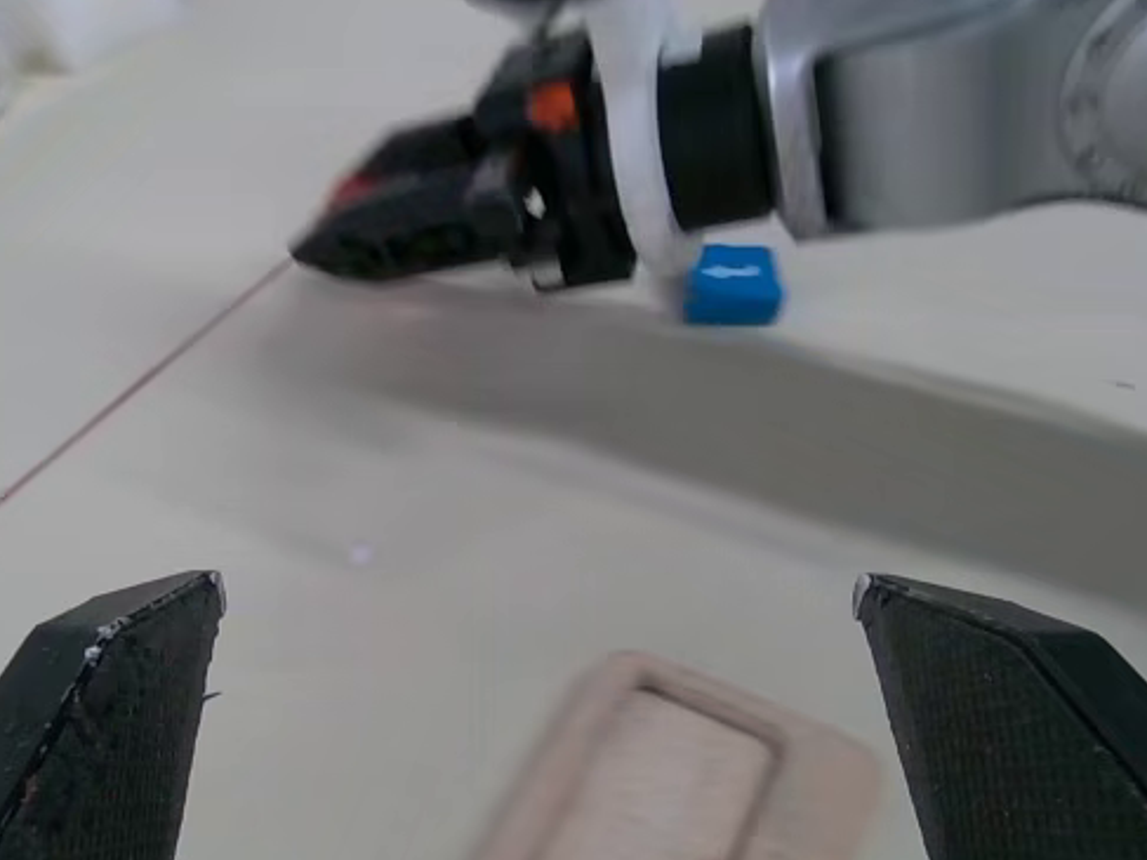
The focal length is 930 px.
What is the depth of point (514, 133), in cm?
22.8
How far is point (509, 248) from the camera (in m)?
0.24
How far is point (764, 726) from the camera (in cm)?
18.0
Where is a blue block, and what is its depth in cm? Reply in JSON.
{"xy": [731, 283], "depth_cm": 26.8}
